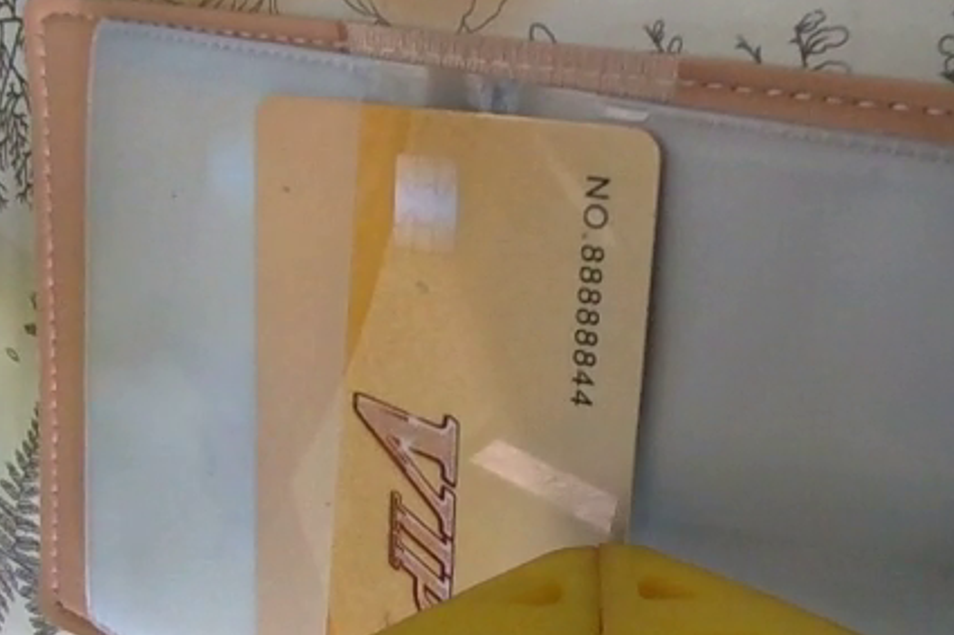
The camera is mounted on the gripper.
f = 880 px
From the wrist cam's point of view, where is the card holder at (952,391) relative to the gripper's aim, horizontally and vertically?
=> 0.035 m right, 0.023 m up.
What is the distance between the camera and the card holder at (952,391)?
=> 0.087 m.
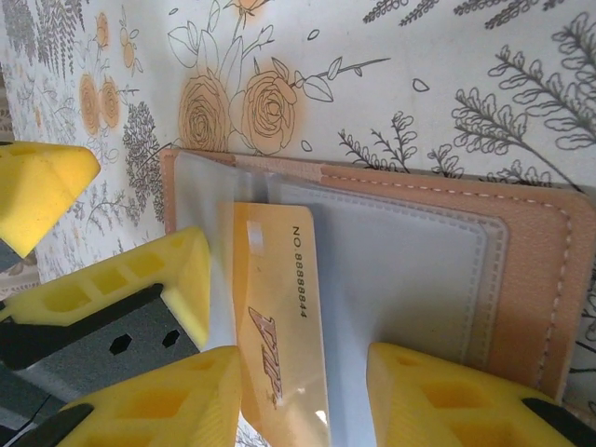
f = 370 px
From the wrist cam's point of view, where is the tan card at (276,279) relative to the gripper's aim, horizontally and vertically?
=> 0.009 m left, 0.009 m up.
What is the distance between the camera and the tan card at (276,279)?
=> 0.112 m.
